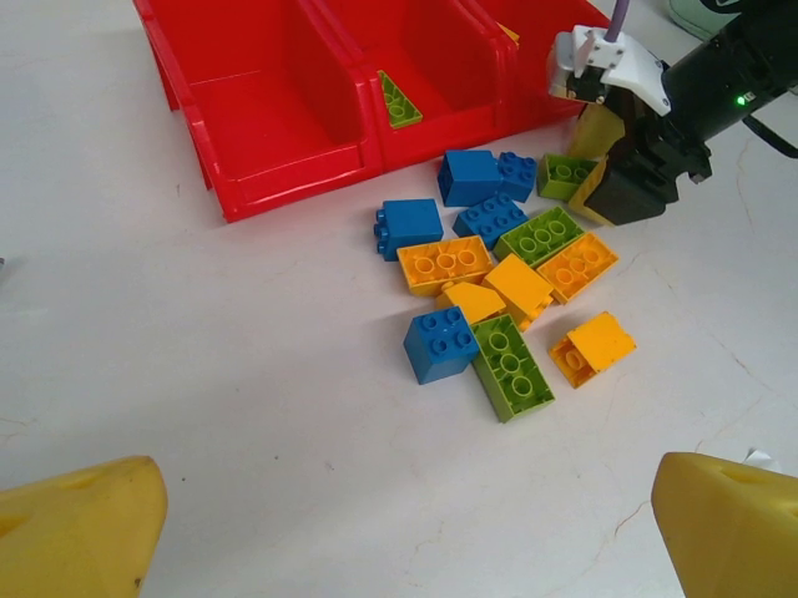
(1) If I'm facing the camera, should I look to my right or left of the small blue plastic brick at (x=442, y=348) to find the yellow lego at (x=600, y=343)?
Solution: left
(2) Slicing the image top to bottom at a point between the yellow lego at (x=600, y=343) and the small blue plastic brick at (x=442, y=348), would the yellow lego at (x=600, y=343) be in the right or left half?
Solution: right
